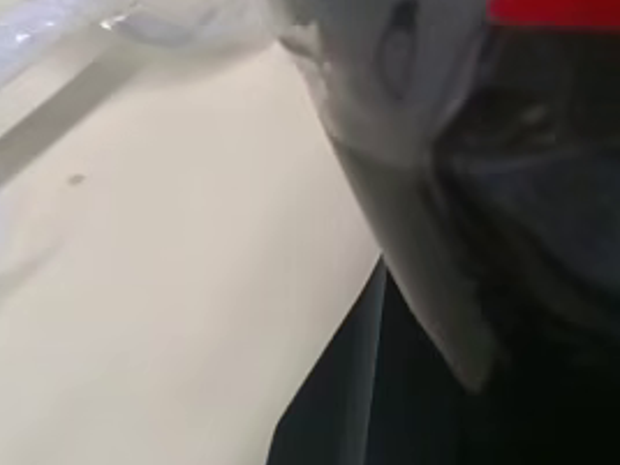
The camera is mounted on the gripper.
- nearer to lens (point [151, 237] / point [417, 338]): point [417, 338]
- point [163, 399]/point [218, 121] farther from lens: point [218, 121]
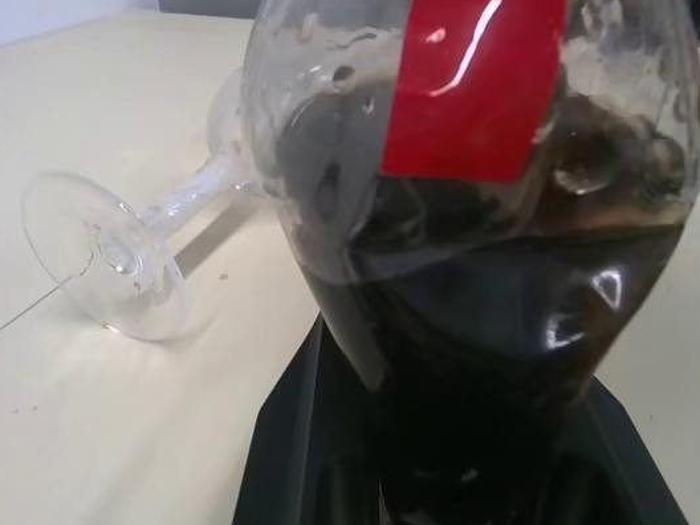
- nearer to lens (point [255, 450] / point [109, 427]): point [255, 450]
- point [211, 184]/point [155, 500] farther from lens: point [211, 184]
